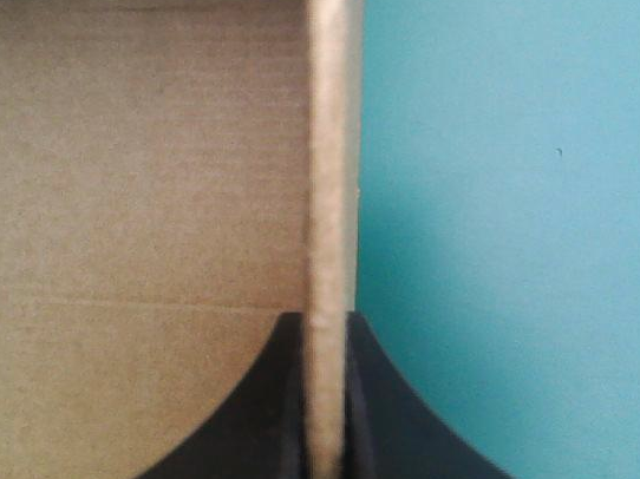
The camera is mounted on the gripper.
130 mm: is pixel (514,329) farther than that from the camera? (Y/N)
Y
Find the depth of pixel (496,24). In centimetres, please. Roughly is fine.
30
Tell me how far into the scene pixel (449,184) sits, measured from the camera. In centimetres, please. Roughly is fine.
30
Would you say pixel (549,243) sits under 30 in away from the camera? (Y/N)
Y
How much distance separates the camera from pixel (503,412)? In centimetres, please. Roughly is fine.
27
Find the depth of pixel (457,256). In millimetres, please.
289
